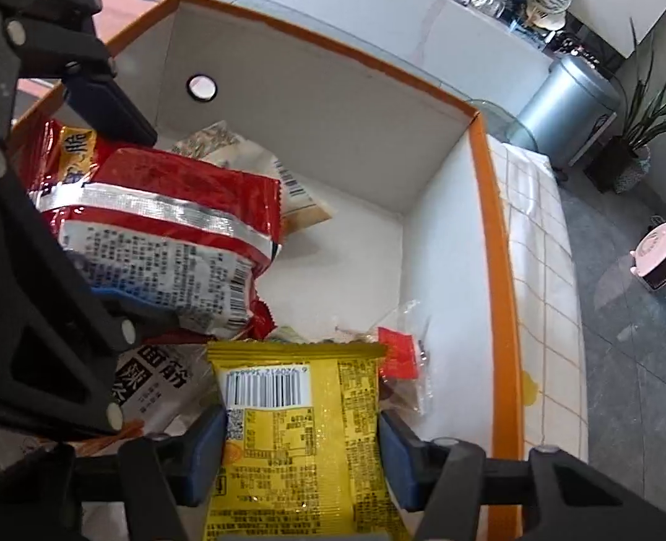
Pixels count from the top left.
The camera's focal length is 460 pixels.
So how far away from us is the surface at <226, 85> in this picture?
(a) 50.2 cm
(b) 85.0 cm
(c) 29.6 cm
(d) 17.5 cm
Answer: (c) 29.6 cm
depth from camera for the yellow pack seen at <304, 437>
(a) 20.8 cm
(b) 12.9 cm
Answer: (b) 12.9 cm
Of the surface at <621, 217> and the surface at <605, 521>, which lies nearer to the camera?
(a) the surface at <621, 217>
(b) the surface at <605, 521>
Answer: (b) the surface at <605, 521>
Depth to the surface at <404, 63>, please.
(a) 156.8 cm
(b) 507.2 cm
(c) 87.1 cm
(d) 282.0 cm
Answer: (a) 156.8 cm
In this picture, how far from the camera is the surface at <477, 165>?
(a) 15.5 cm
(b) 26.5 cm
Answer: (b) 26.5 cm
